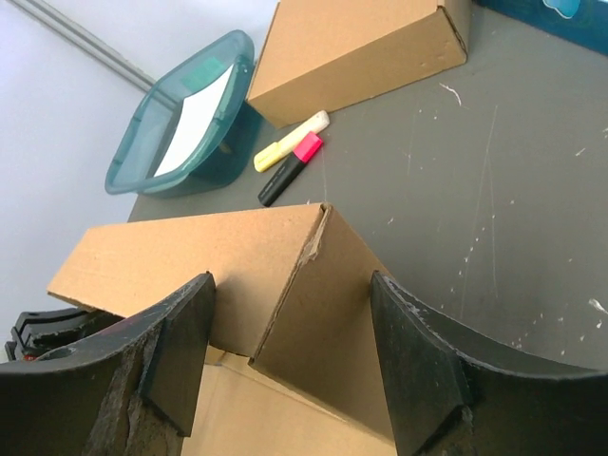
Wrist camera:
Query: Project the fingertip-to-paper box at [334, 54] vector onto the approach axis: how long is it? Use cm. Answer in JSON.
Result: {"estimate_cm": 30.7}
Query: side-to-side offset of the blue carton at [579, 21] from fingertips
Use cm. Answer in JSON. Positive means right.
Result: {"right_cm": 20.4}
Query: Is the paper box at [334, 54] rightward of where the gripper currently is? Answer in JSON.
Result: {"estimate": true}
